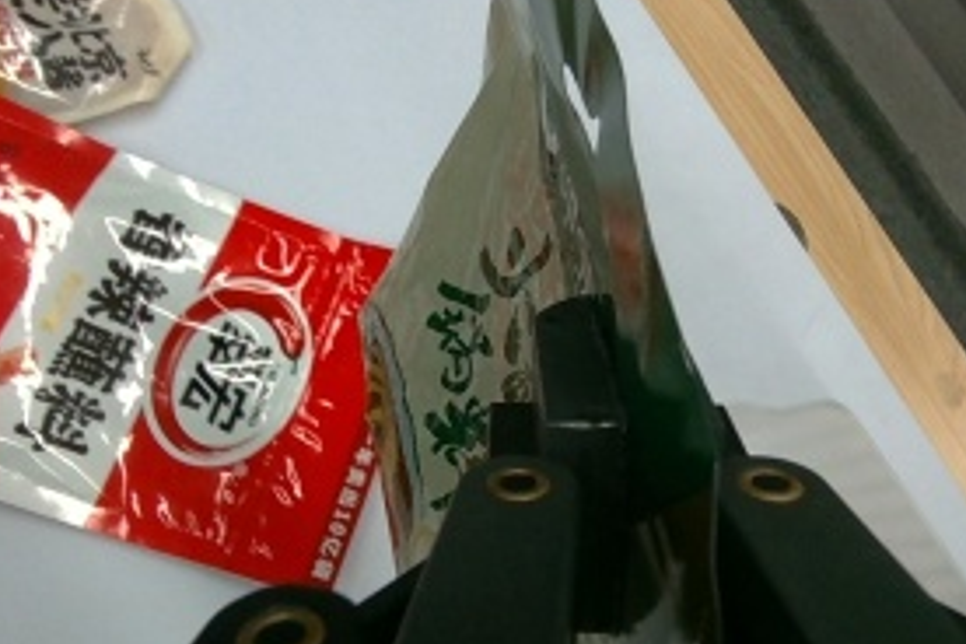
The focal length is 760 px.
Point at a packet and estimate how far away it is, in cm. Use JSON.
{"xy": [85, 351], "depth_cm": 31.0}
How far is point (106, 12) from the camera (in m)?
0.357
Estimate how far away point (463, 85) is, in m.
0.418
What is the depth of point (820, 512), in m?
0.066
